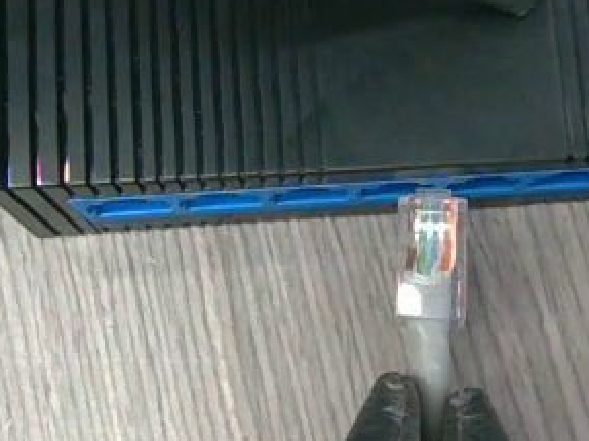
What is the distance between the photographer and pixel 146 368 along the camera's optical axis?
0.520 ft

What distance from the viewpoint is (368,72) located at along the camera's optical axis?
0.470 feet

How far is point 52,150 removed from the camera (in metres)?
0.144

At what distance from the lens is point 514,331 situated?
0.511 feet

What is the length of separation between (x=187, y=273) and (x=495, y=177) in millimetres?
57

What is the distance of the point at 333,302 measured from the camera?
0.522 feet

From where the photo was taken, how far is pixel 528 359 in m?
0.154

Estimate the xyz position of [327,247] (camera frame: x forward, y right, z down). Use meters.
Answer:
(0.162, 0.006, 0.005)

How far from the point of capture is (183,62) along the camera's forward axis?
0.146m

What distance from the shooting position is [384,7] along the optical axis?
14.5 centimetres

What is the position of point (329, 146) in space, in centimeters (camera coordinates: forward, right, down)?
(14.1, 0.6, -1.1)

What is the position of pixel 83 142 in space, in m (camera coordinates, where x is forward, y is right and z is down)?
(0.144, -0.031, -0.011)

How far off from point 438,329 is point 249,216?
4.1 cm

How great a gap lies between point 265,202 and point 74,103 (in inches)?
1.28

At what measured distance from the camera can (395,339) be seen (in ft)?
0.514

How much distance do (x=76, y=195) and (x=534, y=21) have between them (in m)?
0.078

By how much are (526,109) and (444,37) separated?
0.018 metres

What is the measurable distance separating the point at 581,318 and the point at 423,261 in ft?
0.119
